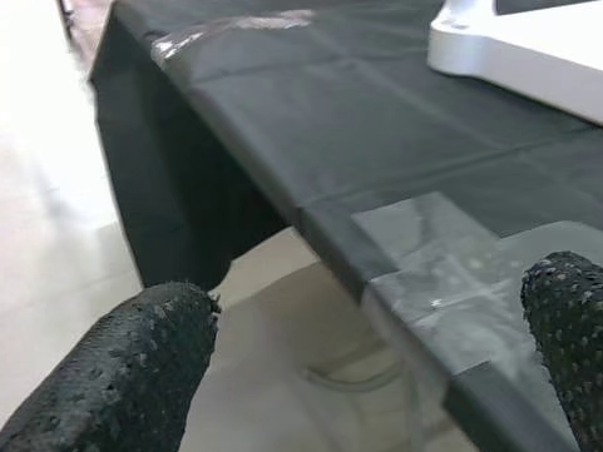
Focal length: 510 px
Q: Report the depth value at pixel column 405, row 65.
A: around 47.5cm
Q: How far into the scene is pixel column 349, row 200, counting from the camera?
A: around 28.9cm
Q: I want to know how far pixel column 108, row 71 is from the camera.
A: around 78.0cm
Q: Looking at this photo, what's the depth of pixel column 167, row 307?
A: around 8.6cm
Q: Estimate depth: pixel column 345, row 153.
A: around 33.6cm
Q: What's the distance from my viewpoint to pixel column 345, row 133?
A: around 36.1cm
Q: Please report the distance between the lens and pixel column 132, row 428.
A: around 6.8cm
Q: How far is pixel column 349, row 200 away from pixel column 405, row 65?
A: around 24.1cm
